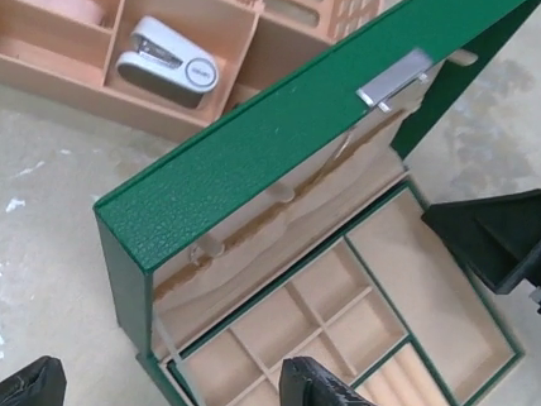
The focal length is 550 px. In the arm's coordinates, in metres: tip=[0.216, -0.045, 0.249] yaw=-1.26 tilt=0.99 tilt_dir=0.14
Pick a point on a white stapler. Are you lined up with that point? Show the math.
White stapler: pixel (167, 66)
Where the gripper would land if lowered vertically: (104, 359)
Error right in the picture ~ 0.028 m
Error up in the picture ~ 0.189 m
Picture right, in the arm's axes = (cos(yaw), sin(yaw)) = (cos(-1.26), sin(-1.26)) = (0.306, -0.952)
Picture up, in the arm's axes = (-sin(yaw), cos(yaw)) = (0.952, 0.306)
Move = error right * picture right + error up * picture up = 0.028 * (0.306, -0.952) + 0.189 * (0.952, 0.306) = (0.188, 0.031) m
New position = tip + move = (0.216, -0.045) + (0.188, 0.031) = (0.404, -0.014) m
Length of the move = sqrt(0.188**2 + 0.031**2) = 0.191 m
Lined up (within 0.02 m)? 0.191 >= 0.02, so no
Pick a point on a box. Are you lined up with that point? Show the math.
Box: pixel (276, 256)
Where the gripper would land if lowered vertically: (104, 359)
Error right in the picture ~ 0.099 m
Error up in the picture ~ 0.067 m
Picture right, in the arm's axes = (cos(yaw), sin(yaw)) = (cos(-1.26), sin(-1.26)) = (0.306, -0.952)
Picture up, in the arm's axes = (-sin(yaw), cos(yaw)) = (0.952, 0.306)
Move = error right * picture right + error up * picture up = 0.099 * (0.306, -0.952) + 0.067 * (0.952, 0.306) = (0.094, -0.074) m
New position = tip + move = (0.216, -0.045) + (0.094, -0.074) = (0.310, -0.119) m
Length of the move = sqrt(0.094**2 + (-0.074)**2) = 0.120 m
Lined up (within 0.02 m)? 0.120 >= 0.02, so no
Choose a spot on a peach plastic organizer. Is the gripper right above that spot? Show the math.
Peach plastic organizer: pixel (264, 15)
Where the gripper would land if lowered vertically: (104, 359)
Error right in the picture ~ 0.081 m
Error up in the picture ~ 0.211 m
Picture right, in the arm's axes = (cos(yaw), sin(yaw)) = (cos(-1.26), sin(-1.26)) = (0.306, -0.952)
Picture up, in the arm's axes = (-sin(yaw), cos(yaw)) = (0.952, 0.306)
Move = error right * picture right + error up * picture up = 0.081 * (0.306, -0.952) + 0.211 * (0.952, 0.306) = (0.226, -0.013) m
New position = tip + move = (0.216, -0.045) + (0.226, -0.013) = (0.442, -0.058) m
Length of the move = sqrt(0.226**2 + (-0.013)**2) = 0.226 m
Lined up (within 0.02 m)? 0.226 >= 0.02, so no
